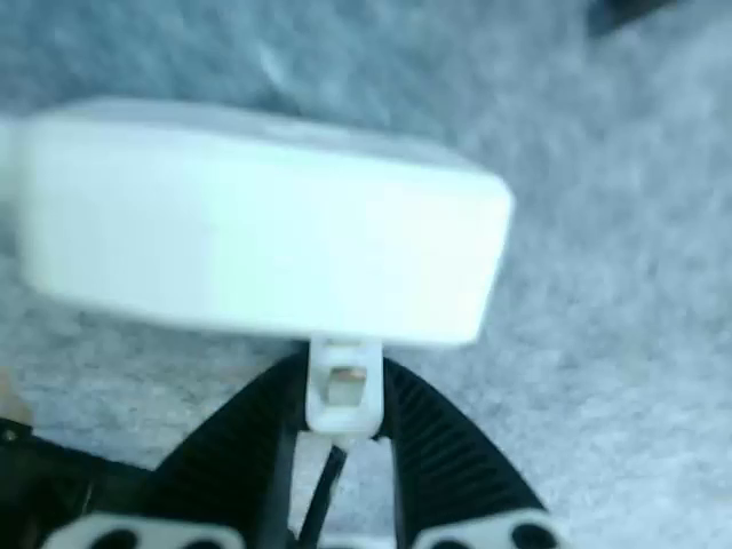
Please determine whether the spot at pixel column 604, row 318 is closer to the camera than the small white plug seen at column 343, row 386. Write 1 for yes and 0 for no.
0
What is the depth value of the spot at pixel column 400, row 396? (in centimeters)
11.0 centimeters.
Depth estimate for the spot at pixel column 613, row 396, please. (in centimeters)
16.1 centimeters.
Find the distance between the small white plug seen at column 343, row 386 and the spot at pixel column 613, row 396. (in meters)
0.098 meters.
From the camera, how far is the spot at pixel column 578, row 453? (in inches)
7.4 inches.
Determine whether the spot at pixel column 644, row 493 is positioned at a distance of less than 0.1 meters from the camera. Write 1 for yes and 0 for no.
0
